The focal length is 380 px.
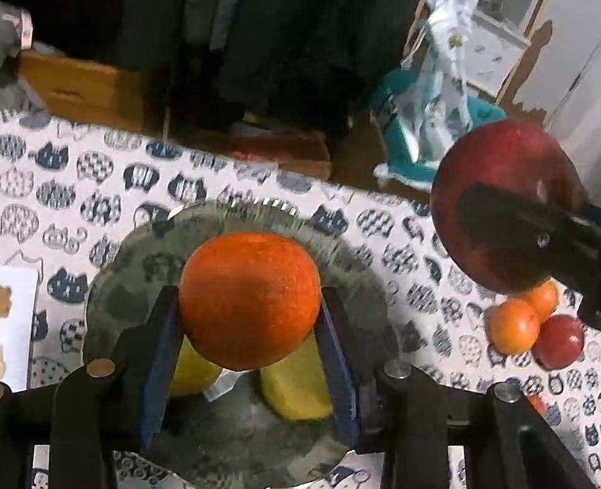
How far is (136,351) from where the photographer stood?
81mm

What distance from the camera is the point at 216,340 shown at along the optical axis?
10.2 cm

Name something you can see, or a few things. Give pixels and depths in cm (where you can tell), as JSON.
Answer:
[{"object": "orange", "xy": [250, 300], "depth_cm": 10.0}, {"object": "smaller red apple", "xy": [559, 340]}, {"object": "cat-print tablecloth", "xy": [51, 201], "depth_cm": 31.3}, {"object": "dark green patterned plate", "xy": [131, 275], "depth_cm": 31.8}]

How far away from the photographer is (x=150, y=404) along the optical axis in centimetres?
7.2

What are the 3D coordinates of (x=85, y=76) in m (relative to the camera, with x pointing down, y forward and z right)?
(-0.350, 0.655, -0.452)

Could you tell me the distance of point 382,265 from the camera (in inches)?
15.20

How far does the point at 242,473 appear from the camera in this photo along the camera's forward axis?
256 mm

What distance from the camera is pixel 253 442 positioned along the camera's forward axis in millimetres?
276

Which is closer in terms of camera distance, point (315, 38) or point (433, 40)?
point (433, 40)

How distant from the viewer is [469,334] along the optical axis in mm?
392

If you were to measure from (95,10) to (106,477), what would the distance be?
3.062 feet

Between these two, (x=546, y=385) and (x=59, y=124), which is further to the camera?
(x=546, y=385)

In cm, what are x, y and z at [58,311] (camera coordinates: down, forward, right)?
(6.4, 27.7, -20.4)

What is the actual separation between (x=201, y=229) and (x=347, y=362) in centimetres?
29.7

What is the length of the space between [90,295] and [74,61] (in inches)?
25.66

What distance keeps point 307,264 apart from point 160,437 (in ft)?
0.741

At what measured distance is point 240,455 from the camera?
0.266 m

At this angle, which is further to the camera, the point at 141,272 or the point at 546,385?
the point at 546,385
